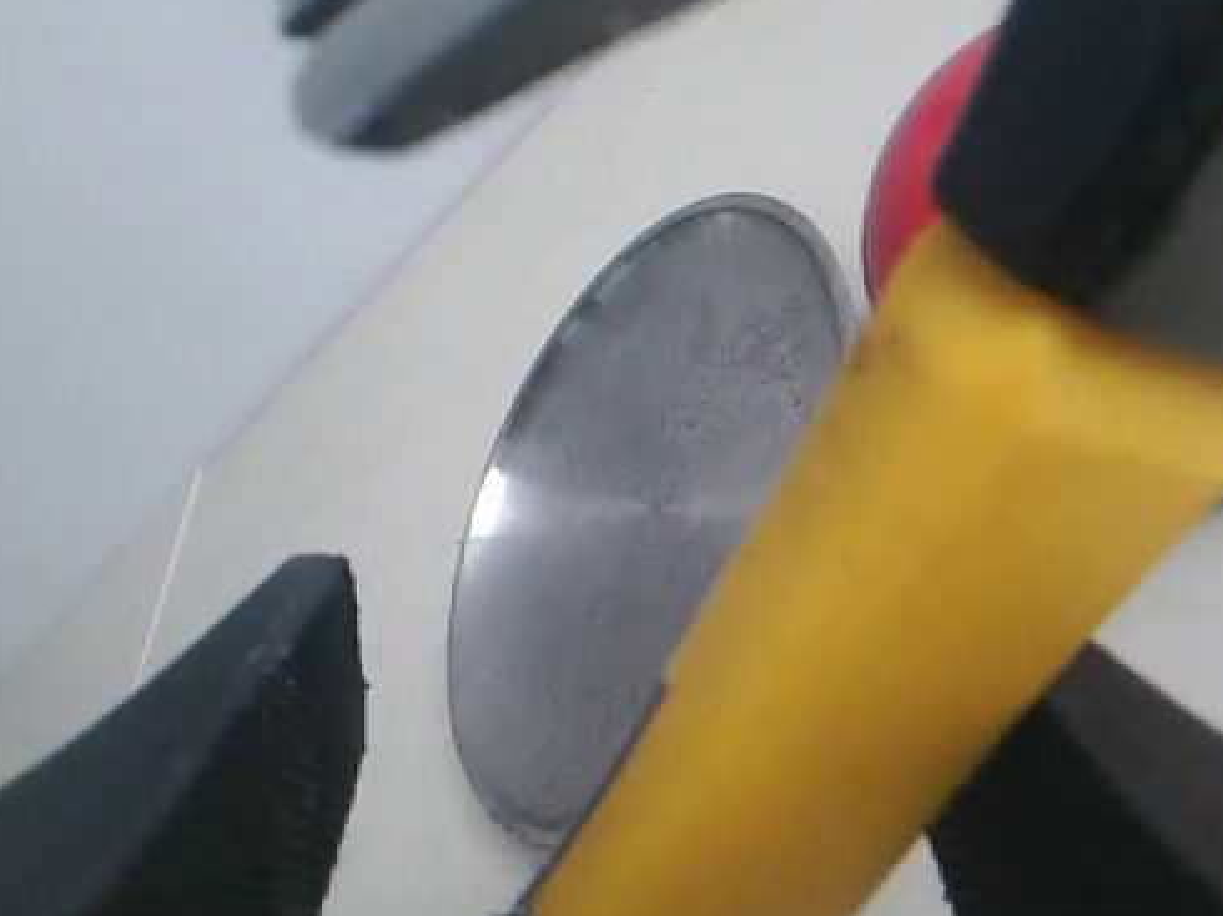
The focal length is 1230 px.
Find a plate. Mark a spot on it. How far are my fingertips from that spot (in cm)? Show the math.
Where the fingertips would meet: pixel (632, 641), depth ≈ 12.0 cm
Plate: pixel (622, 522), depth ≈ 39.3 cm
Forward = object depth - fingertip depth = 39.3 - 12.0 = 27.3 cm
Right of the fingertips ≈ 0.0 cm
Down from the fingertips ≈ 3.9 cm
Total distance = sqrt(forward^2 + right^2 + down^2) = sqrt(27.3^2 + 0.0^2 + 3.9^2) = 27.6 cm
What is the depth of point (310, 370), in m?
0.762
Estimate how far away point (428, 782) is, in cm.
43.3
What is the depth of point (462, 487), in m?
0.510
